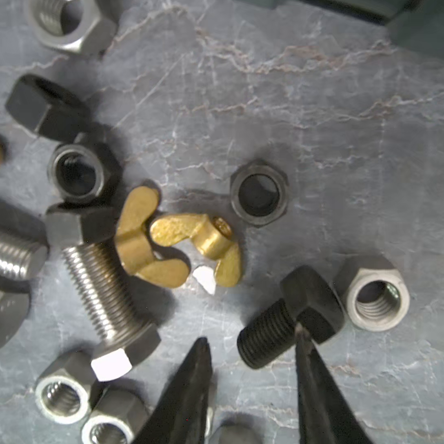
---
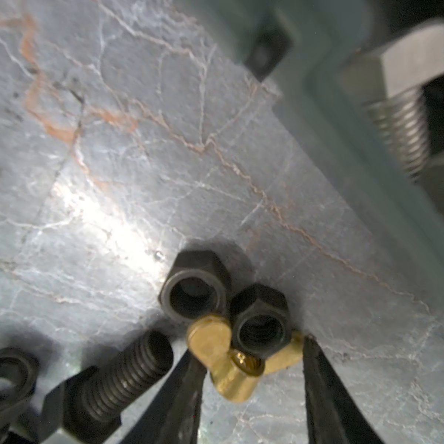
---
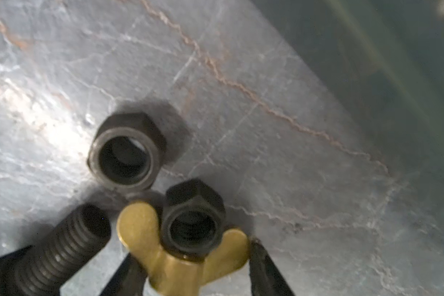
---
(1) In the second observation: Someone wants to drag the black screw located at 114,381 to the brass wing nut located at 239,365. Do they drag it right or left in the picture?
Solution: right
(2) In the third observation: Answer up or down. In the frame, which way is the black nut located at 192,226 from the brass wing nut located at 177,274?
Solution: up
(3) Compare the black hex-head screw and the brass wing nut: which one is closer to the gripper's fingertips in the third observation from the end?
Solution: the black hex-head screw
